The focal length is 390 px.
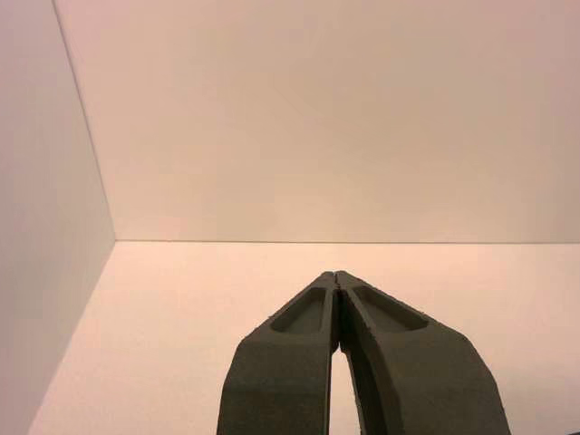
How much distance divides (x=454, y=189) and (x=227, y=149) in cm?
38.5

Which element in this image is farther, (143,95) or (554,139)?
(554,139)

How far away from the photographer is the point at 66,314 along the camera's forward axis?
54.0cm

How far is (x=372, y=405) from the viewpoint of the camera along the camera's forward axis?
103 millimetres

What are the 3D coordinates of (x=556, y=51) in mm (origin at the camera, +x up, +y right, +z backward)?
(232, 371, -523)

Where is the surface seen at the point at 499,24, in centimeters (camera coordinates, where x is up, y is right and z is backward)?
(25.5, 27.7, -50.2)

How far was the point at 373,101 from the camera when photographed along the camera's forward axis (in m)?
0.562

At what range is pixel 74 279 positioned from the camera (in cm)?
56.1

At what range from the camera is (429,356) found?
0.253ft

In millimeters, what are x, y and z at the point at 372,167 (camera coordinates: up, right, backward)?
(81, 134, -629)

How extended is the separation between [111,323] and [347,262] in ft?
1.242

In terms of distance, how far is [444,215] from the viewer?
0.694m

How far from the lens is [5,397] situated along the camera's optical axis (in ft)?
1.382

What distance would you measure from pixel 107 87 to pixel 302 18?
278mm

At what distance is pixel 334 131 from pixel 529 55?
289 mm

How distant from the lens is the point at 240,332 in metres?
0.568

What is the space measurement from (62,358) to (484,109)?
0.685m

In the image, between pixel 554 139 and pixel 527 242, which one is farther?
pixel 527 242

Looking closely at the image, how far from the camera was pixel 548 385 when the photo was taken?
1.692 ft

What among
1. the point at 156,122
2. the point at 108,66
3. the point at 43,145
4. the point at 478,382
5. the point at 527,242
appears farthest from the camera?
the point at 527,242

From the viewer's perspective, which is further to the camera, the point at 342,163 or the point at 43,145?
the point at 342,163

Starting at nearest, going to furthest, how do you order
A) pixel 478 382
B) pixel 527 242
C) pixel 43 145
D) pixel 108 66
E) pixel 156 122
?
pixel 478 382 → pixel 43 145 → pixel 108 66 → pixel 156 122 → pixel 527 242

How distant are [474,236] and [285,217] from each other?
1.183ft
